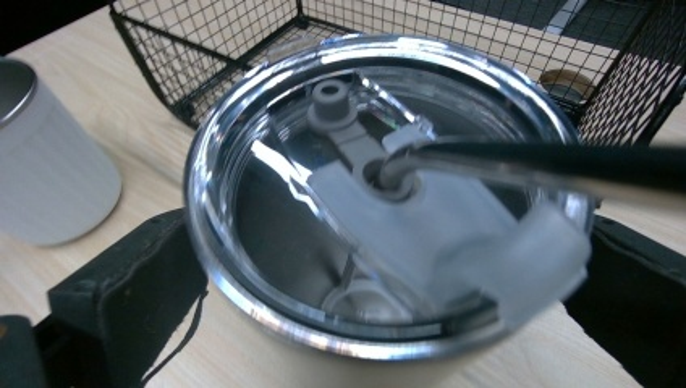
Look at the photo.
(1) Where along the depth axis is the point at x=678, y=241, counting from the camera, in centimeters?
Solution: The point at x=678, y=241 sits about 24.0 centimeters away.
